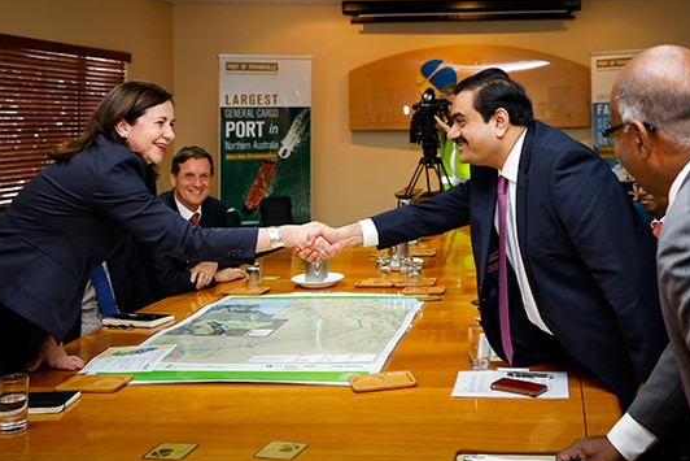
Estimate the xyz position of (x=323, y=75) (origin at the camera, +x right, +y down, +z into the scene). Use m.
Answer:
(-0.22, -1.56, 8.58)

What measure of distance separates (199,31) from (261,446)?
742 cm

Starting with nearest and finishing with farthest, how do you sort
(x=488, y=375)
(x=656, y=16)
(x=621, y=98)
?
1. (x=621, y=98)
2. (x=488, y=375)
3. (x=656, y=16)

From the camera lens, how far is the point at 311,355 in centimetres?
228

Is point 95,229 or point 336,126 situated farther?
point 336,126

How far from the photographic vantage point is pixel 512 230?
222 centimetres

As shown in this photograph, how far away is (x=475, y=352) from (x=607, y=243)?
1.48 ft

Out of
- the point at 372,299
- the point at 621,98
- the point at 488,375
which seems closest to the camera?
the point at 621,98

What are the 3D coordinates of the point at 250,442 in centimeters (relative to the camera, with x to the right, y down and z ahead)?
(-18, 40, 162)

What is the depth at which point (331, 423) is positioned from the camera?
172 centimetres

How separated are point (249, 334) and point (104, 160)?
26.8 inches

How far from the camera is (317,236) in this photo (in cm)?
297

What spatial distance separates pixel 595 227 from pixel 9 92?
5.25m

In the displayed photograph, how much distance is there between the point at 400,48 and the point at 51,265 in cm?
666

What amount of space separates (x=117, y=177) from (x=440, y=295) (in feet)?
4.61

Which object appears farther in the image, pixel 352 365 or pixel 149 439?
pixel 352 365

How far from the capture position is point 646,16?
8.16 meters

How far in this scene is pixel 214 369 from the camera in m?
2.14

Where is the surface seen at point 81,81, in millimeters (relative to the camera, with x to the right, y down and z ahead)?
(-2195, -1241, 7016)

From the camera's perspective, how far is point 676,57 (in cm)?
130

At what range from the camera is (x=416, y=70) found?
835 centimetres

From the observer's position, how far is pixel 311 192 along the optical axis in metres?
8.64

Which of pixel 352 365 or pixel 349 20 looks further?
pixel 349 20
